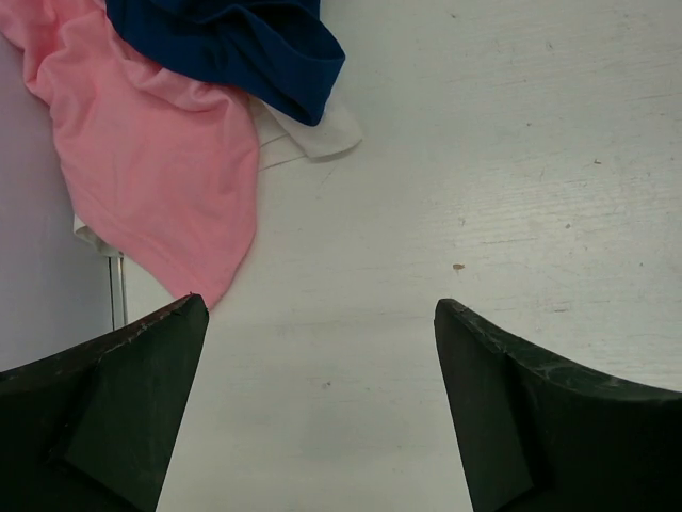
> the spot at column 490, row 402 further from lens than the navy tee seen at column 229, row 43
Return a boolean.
false
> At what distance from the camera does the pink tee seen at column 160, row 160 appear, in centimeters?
about 30.5 cm
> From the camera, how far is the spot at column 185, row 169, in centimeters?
about 30.2 cm
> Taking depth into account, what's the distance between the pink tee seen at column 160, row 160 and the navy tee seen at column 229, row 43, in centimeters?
about 9.6 cm
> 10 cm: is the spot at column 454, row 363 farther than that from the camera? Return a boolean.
true
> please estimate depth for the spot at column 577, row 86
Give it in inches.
about 10.4 in
